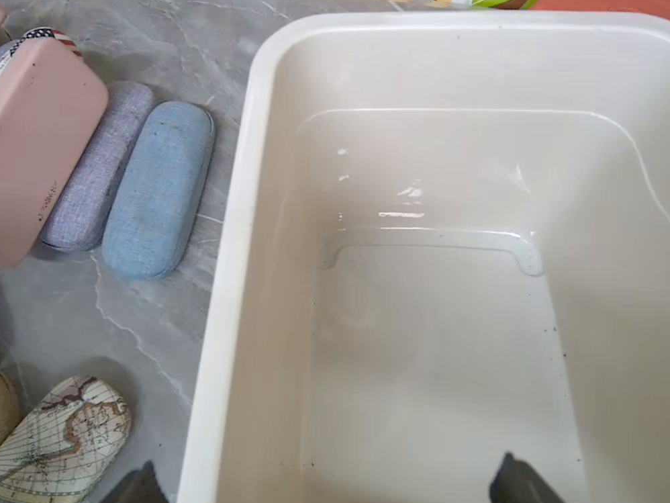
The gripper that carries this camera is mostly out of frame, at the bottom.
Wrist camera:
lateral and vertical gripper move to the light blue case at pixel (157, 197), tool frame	Left: 0.130 m, down: 0.050 m.
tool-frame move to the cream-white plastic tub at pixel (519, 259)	Right: 0.160 m, down: 0.086 m, forward: 0.250 m.
